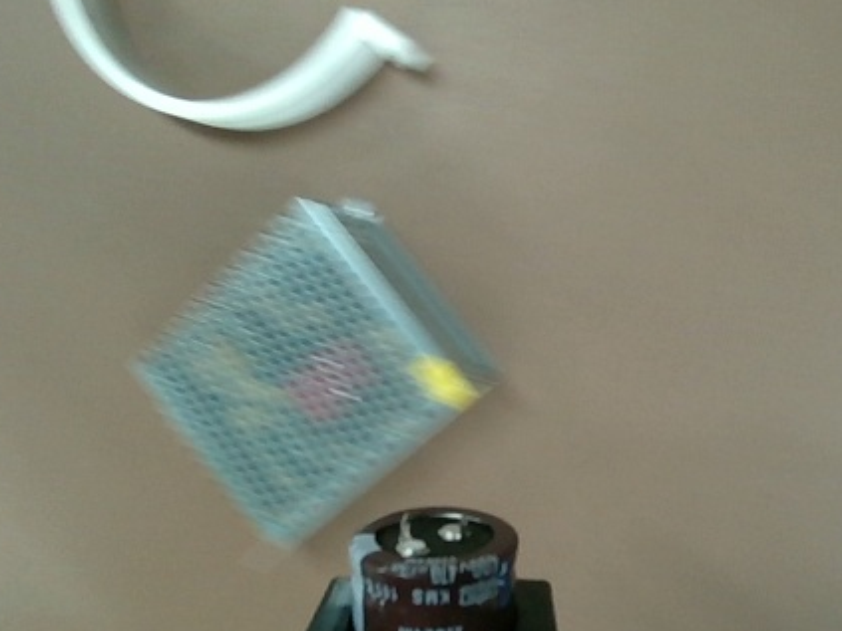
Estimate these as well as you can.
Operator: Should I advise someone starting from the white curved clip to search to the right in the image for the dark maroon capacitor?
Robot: Yes.
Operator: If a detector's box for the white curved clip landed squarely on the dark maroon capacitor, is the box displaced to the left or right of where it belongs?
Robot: Right.
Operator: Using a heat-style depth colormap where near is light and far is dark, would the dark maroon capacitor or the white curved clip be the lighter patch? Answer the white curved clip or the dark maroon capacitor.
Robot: The dark maroon capacitor.
